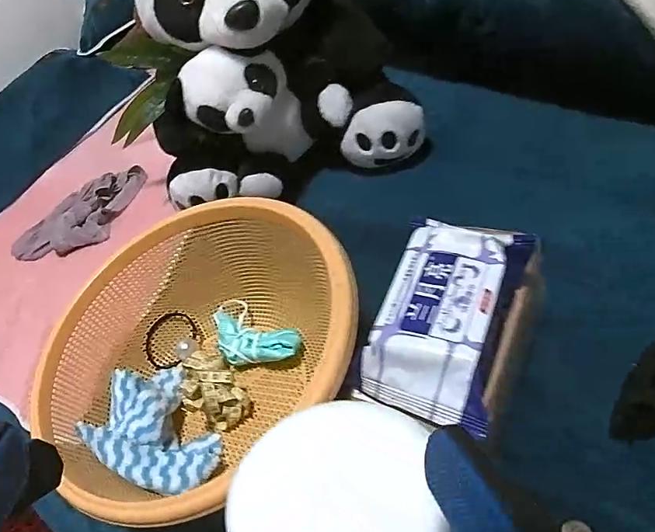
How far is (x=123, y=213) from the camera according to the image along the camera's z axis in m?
0.644

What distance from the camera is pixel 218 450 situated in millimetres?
352

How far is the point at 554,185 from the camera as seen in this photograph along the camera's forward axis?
1.487ft

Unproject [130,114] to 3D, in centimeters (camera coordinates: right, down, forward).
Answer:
(-24.0, -19.7, 54.8)

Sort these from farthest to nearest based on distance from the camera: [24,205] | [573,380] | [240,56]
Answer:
[24,205], [240,56], [573,380]

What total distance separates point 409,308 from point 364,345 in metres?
0.033

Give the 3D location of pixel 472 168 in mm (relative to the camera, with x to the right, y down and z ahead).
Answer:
(163, -107, 506)

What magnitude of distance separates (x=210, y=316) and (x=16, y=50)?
3.523 ft

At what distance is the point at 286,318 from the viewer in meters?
0.409

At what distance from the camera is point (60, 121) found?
90.7cm

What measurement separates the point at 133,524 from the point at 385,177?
0.434 m

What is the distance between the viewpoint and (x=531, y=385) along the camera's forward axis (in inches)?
12.80

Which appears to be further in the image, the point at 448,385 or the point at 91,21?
the point at 91,21

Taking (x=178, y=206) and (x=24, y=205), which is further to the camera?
(x=24, y=205)

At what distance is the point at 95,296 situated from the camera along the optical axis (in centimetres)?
39.8

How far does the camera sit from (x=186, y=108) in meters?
0.487

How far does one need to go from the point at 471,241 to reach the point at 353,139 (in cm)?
27.0
